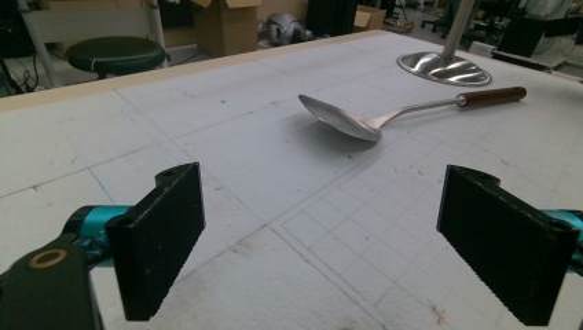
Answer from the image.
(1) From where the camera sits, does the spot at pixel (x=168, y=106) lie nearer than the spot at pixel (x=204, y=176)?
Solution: no
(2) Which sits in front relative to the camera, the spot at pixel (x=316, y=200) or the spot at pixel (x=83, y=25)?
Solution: the spot at pixel (x=316, y=200)
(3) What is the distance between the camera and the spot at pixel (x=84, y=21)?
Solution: 1.52 m
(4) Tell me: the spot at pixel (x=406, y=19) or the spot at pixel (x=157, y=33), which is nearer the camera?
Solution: the spot at pixel (x=157, y=33)
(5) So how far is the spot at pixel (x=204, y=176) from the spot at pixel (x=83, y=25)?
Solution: 1.80 m
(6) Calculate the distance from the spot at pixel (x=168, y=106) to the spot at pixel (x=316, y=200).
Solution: 0.19 m
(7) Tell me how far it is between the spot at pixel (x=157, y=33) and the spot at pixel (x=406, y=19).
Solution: 3.10 m
